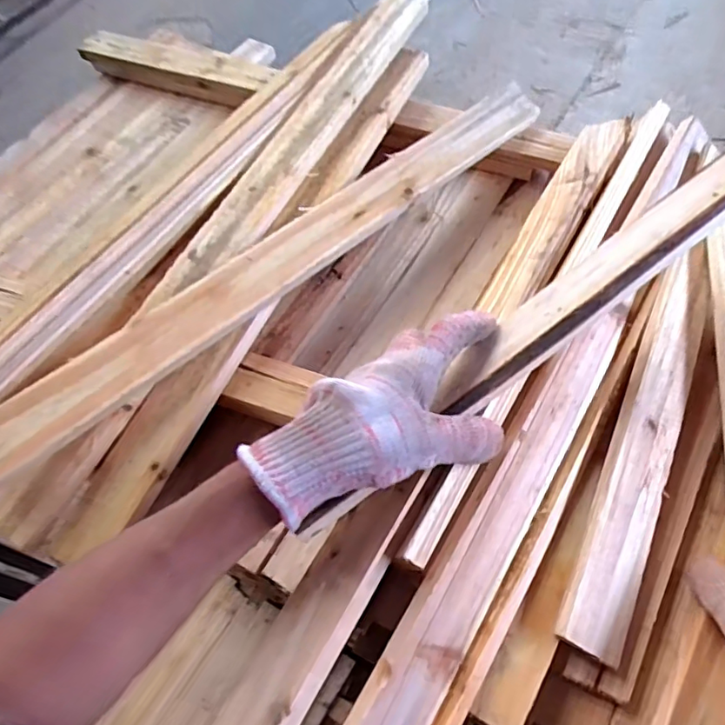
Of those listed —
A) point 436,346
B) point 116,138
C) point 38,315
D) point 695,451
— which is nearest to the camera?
point 436,346

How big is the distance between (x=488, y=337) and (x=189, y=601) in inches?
9.51

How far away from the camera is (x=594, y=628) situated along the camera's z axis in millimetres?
315

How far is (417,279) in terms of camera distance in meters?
0.515

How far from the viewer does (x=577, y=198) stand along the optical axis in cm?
45.0

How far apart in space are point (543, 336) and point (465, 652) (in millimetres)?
198

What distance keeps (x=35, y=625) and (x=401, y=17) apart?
0.604 meters

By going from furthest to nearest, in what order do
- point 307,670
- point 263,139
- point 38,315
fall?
point 263,139, point 38,315, point 307,670

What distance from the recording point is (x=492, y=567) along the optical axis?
329mm

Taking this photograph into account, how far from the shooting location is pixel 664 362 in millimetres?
385

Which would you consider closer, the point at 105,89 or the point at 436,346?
the point at 436,346

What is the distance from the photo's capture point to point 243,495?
297 mm

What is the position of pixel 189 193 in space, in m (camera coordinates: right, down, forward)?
(-0.145, -0.144, 0.516)

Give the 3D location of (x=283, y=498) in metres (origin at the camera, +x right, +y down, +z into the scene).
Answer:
(-0.038, 0.071, 0.290)

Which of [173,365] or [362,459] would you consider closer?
[362,459]

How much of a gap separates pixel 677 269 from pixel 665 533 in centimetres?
20.4

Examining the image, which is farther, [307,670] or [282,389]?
[282,389]

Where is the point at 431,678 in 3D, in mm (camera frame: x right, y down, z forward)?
(40, 179, 300)

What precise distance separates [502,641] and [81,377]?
12.89 inches

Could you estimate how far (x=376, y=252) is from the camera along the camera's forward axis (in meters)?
0.543

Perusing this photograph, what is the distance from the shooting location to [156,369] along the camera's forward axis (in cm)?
41.8

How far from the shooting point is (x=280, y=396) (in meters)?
0.450

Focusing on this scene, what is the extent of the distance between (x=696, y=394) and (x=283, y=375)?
32.5 cm
